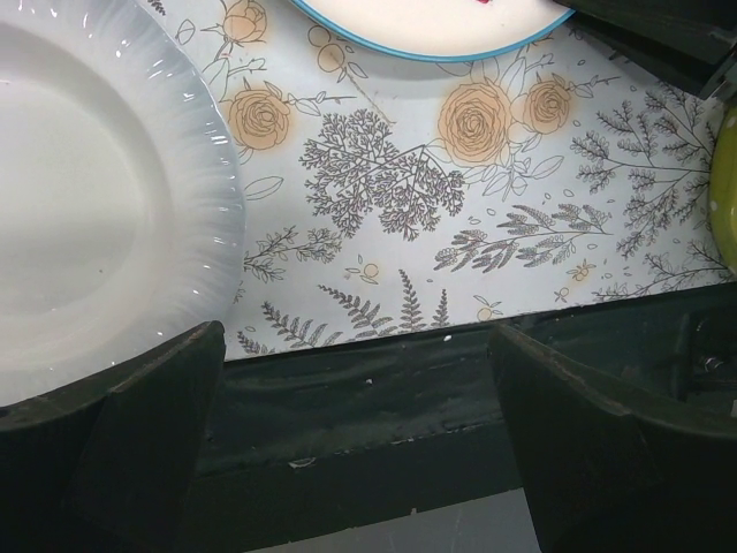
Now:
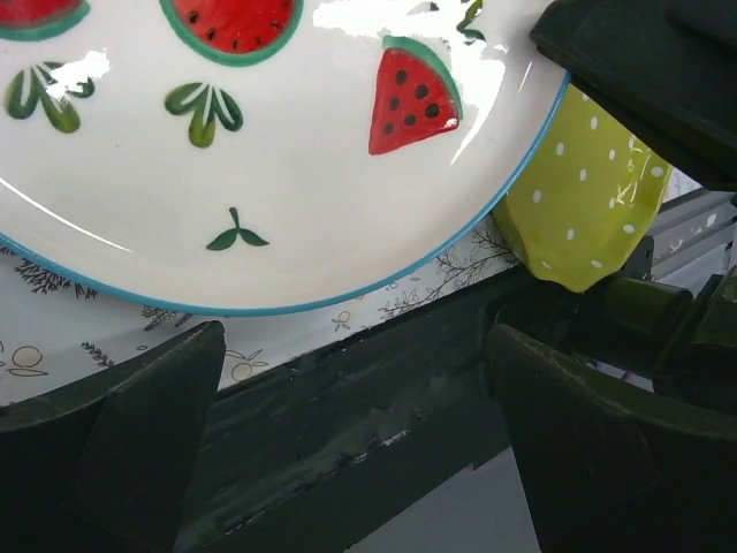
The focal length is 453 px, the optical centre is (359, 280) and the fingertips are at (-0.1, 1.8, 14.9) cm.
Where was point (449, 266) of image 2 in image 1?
[661, 270]
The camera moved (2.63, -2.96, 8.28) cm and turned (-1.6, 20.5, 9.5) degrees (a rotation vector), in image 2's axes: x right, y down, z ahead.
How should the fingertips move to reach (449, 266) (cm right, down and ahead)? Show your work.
Match in image 1: (661, 270)
Lens distortion: small
With the camera's turn undone = (661, 270) rotated by (1.6, -20.5, -9.5) degrees = (460, 229)
Shift in y = 229 - 266 = -37 px
Pixels from centre = 229 - 280 = -51 px
Depth = (focal length · move down - pixels from centre · move ahead) / shift = (453 · (-2.96) - (-51) · 8.28) / (-37) = (-1340.88 - (-422.28)) / (-37) = -918.6 / (-37) = 24.8 cm
Right of the camera = (x - centre x) · depth / focal length = (449 - 359) · 24.8 / 453 = 4.9 cm
Down from the camera = (y - centre y) · depth / focal length = (266 - 280) · 24.8 / 453 = -0.8 cm
Offset = (right, down, depth) - fingertips = (4.9, -0.8, 24.8) - (-0.1, 1.8, 14.9) = (5.0, -2.6, 9.9) cm
Between the fingers? no
